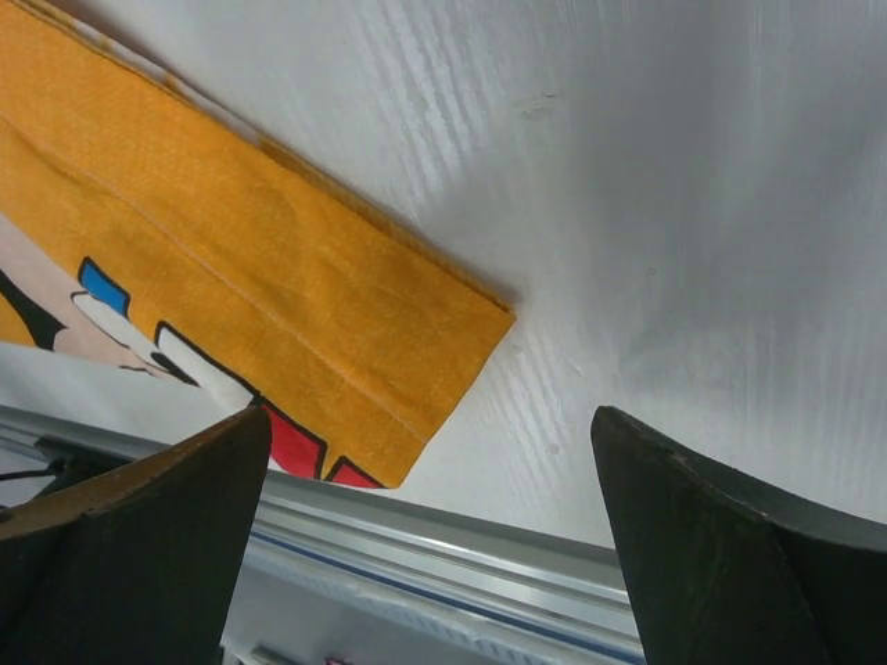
Query: how far left or right do the fingers have to go to be in line with the cloth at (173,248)
A. right: 8.5 cm
B. left: 8.5 cm
Result: B.
Query: How far ahead along the tool axis is the cloth from the TCP?
A. 1.4 cm
B. 11.4 cm
C. 2.8 cm
D. 5.6 cm
Result: D.
